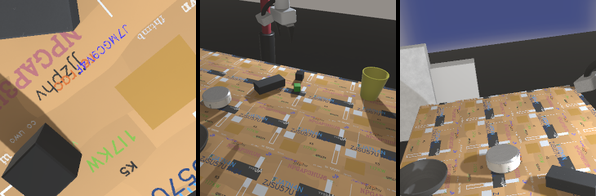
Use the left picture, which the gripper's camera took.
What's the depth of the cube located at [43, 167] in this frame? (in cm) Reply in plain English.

About 21.4 centimetres from the camera.

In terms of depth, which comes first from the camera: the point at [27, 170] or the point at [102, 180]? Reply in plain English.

The point at [27, 170] is nearer the lens.

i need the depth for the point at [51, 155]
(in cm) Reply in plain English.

Depth: 21.3 centimetres.

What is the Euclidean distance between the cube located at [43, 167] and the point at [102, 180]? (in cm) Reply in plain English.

It comes to 4.9 centimetres.

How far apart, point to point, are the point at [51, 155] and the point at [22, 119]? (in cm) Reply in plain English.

Estimated: 3.7 centimetres.

